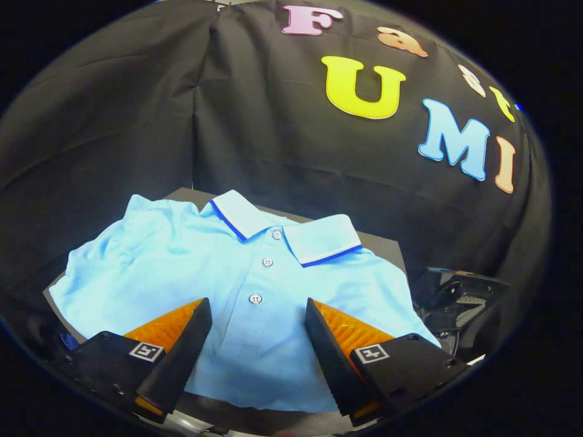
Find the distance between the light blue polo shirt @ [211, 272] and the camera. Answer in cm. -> 16.8 centimetres
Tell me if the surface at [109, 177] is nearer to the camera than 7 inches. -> No
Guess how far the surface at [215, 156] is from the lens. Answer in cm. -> 70.4 centimetres
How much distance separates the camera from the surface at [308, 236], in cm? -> 21.4 centimetres
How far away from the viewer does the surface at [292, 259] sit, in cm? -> 20.0 centimetres
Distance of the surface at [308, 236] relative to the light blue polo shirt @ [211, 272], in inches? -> 4.3 inches
